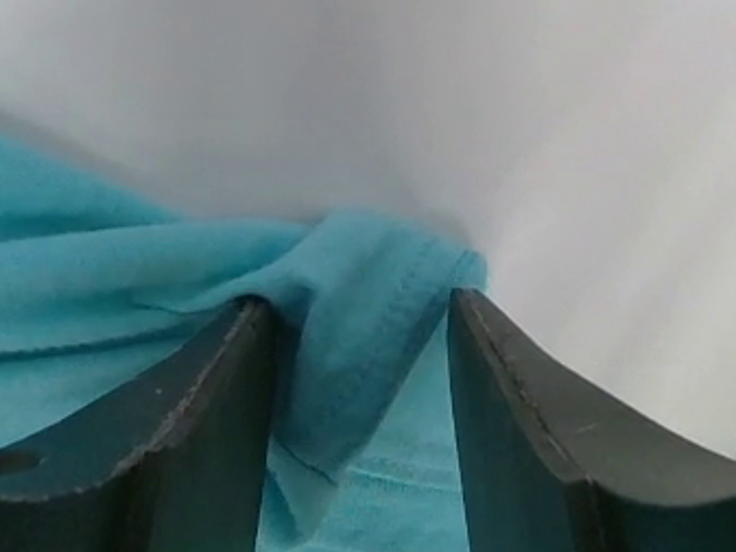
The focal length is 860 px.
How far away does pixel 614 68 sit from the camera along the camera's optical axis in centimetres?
16.9

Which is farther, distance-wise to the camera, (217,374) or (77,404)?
(77,404)

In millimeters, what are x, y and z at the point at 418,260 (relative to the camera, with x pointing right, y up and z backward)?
(9, 3, -152)

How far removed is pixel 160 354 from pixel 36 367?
0.063ft

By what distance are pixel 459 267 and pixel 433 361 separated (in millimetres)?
18

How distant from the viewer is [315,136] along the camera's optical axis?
14.9 centimetres

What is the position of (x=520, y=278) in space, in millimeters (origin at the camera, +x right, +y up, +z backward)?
(31, 0, -176)

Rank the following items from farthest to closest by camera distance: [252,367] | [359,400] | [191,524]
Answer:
[359,400]
[252,367]
[191,524]

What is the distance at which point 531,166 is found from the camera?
16.9cm

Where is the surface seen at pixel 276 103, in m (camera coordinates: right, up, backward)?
(-0.016, 0.029, -0.144)

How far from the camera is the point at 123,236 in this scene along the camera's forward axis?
0.429ft

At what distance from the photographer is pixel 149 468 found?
0.068 m

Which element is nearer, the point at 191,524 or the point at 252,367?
the point at 191,524

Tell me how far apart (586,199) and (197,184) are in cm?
8.1

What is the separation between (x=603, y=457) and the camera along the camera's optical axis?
0.070 metres

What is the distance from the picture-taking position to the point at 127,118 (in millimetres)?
135

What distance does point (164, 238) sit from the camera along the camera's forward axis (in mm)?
133

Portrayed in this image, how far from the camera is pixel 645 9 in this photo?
16.7cm

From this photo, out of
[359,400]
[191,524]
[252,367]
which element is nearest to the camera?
[191,524]

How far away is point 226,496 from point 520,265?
0.304ft

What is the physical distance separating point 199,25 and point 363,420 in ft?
0.244

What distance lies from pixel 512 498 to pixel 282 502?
7.9 centimetres
